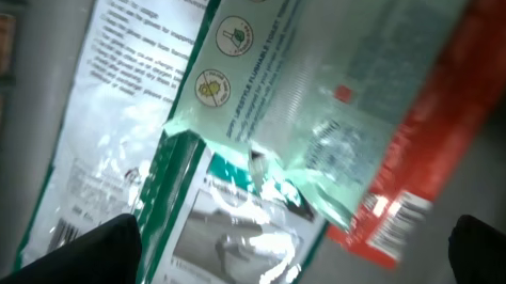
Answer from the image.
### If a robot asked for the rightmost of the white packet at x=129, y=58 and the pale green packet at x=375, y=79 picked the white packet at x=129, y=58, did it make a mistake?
yes

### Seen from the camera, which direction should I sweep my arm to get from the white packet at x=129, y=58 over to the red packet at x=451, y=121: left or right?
right

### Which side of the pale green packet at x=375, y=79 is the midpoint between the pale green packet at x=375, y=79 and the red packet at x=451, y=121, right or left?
right

